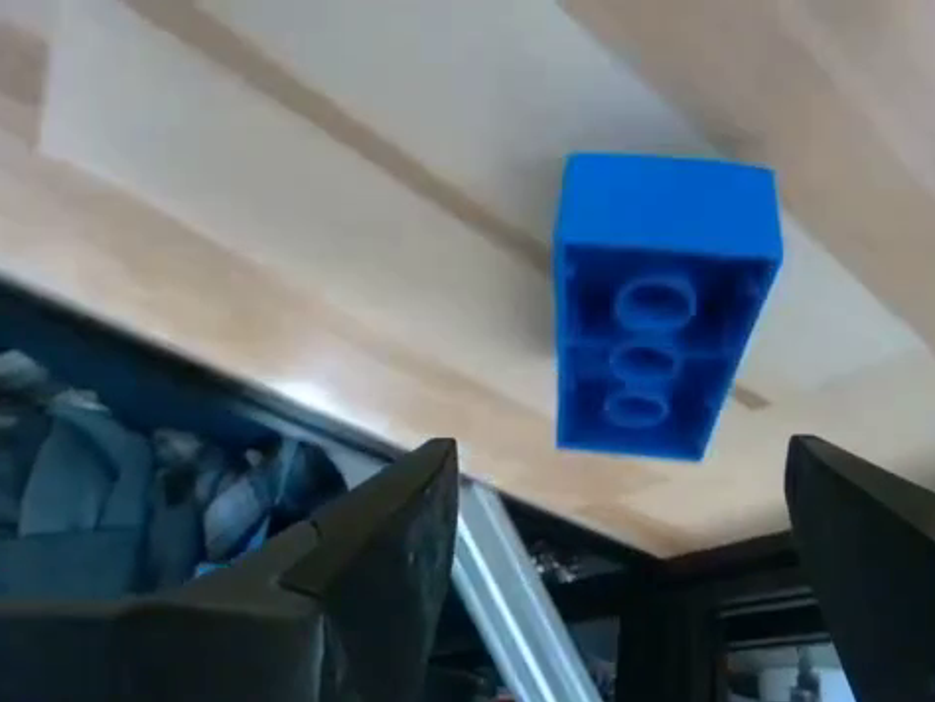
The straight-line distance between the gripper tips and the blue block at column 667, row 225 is 4.1 centimetres.
